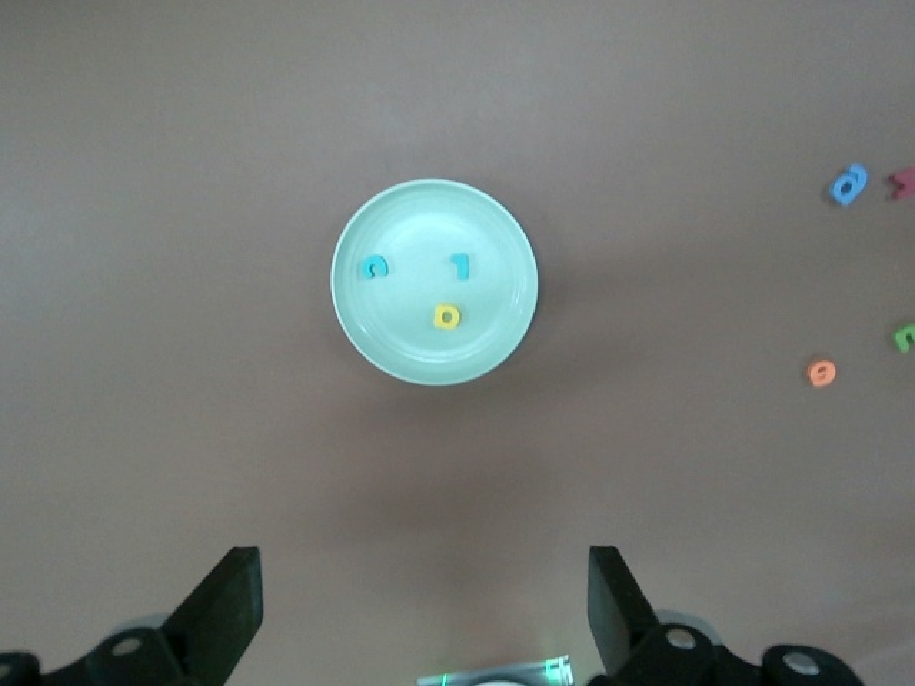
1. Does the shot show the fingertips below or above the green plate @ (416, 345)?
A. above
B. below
B
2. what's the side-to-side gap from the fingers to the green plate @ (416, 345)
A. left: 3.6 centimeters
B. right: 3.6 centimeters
A
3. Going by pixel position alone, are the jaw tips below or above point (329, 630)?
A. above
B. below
A
